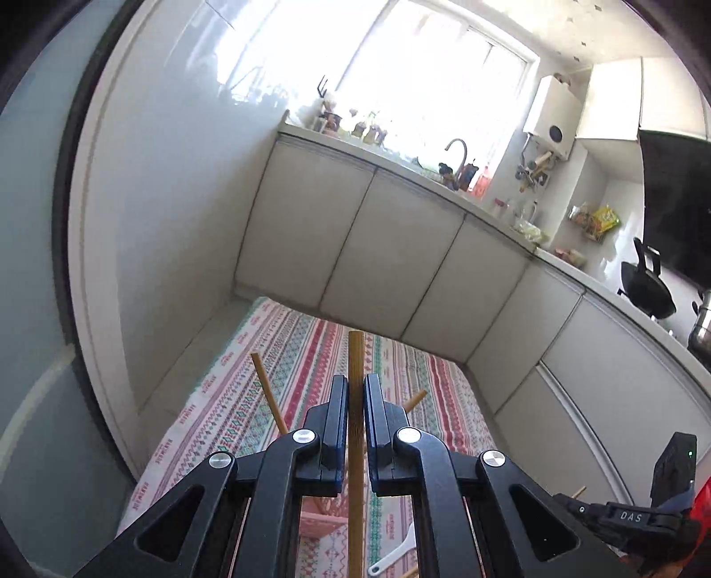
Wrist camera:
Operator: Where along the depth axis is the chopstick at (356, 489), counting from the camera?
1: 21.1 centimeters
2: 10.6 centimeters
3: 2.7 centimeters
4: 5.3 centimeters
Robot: 2
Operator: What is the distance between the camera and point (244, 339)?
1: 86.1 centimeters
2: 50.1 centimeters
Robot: 2
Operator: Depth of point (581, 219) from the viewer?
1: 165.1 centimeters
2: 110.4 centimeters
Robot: 2
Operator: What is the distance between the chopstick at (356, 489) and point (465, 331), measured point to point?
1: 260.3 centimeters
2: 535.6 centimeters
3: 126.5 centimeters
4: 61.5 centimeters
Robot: 3
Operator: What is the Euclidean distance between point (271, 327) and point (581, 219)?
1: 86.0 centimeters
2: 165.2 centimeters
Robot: 2
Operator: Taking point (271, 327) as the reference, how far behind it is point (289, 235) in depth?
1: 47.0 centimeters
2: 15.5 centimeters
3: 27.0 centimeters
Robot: 1
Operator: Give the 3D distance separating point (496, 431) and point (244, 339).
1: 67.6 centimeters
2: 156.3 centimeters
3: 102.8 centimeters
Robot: 3
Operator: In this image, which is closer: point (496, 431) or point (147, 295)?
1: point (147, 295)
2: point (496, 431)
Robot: 1
